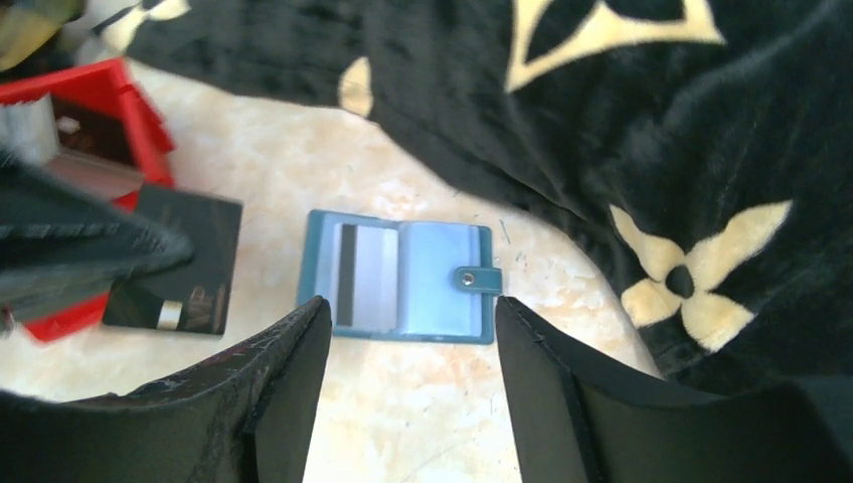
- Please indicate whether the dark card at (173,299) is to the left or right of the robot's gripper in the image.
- Left.
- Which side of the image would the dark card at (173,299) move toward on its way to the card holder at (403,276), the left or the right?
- Right.
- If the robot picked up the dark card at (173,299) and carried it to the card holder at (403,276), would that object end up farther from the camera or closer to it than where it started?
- Farther.
